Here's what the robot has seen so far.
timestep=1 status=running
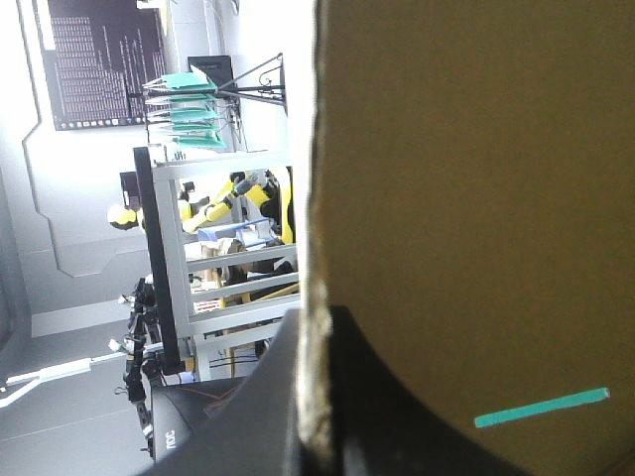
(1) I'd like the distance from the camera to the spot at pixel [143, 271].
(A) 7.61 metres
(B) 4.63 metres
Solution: B
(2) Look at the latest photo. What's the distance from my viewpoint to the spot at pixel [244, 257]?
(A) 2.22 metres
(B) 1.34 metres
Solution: A
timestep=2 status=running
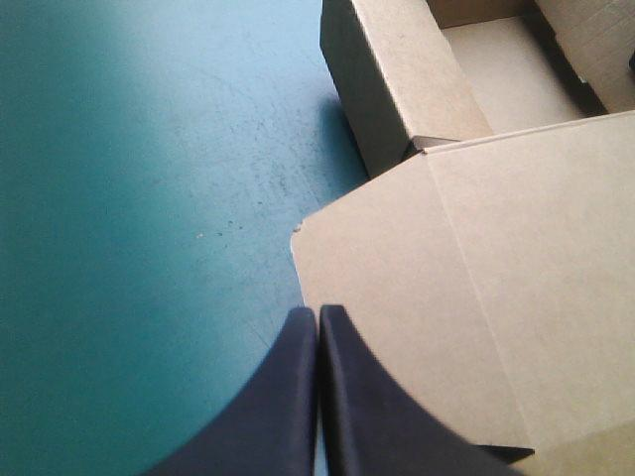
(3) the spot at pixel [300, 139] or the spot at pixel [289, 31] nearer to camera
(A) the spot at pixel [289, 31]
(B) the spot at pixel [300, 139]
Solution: B
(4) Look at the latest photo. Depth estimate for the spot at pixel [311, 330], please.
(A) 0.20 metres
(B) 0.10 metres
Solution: B
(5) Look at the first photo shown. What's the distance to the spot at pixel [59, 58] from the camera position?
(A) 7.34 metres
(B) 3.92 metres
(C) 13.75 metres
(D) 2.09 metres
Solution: B
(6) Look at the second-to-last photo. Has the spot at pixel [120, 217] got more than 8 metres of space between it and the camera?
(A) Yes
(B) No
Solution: B
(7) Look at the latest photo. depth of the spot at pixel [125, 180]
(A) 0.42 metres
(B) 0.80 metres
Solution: A
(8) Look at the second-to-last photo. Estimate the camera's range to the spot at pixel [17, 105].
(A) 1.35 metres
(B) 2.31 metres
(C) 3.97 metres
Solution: C
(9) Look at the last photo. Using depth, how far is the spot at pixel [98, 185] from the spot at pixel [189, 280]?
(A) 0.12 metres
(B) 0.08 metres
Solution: A
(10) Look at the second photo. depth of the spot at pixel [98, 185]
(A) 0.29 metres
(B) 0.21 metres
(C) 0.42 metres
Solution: C
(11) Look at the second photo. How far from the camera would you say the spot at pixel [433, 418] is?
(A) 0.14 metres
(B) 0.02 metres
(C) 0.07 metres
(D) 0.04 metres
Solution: C
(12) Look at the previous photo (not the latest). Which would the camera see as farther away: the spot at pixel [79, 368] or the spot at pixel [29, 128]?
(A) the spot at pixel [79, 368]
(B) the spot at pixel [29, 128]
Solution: B
